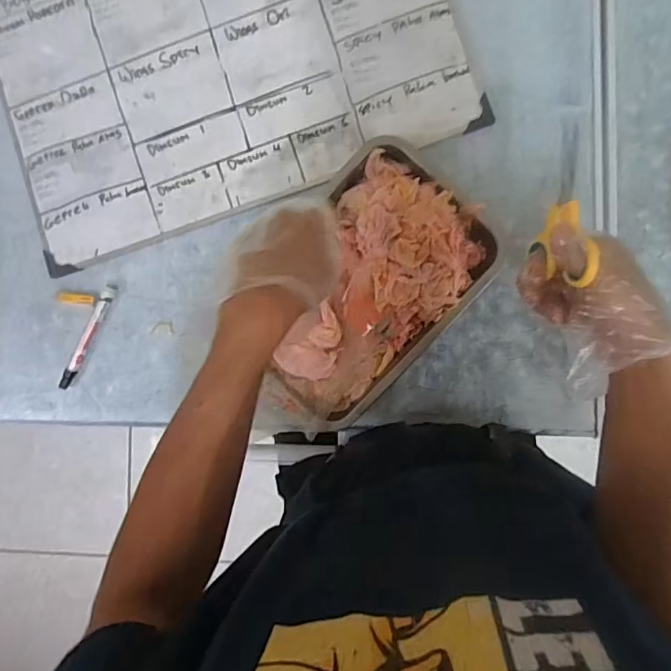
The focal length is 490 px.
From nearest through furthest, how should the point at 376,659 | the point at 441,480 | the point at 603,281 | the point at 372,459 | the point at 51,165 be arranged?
the point at 376,659 → the point at 603,281 → the point at 441,480 → the point at 372,459 → the point at 51,165

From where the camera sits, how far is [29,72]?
0.646 meters

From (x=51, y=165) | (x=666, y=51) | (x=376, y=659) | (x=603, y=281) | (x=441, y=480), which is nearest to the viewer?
(x=376, y=659)

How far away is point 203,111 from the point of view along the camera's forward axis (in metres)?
0.613

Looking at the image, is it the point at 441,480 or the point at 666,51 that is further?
the point at 666,51

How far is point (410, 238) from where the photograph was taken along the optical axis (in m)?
0.512

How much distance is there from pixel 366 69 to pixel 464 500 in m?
0.503

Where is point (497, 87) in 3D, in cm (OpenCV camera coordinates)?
(19.9, -30.4, 56.8)

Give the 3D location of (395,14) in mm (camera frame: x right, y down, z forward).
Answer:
(76, -399, 578)

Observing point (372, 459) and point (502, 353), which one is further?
point (502, 353)

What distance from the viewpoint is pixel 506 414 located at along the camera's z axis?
59.3cm

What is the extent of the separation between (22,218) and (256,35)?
38.9 centimetres

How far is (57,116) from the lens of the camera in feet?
2.110

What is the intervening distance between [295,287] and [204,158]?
1.132ft

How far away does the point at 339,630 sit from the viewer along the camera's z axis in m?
0.261

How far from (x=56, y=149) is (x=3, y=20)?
0.195m

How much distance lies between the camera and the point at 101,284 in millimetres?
646

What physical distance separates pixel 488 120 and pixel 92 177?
0.506 metres

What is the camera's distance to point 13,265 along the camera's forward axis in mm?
667

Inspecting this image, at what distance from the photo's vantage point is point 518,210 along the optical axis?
56.8 centimetres

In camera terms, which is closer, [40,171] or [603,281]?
[603,281]

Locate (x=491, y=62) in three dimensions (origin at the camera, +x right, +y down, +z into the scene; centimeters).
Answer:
(19.2, -33.5, 56.9)

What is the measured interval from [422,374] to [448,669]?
394 mm
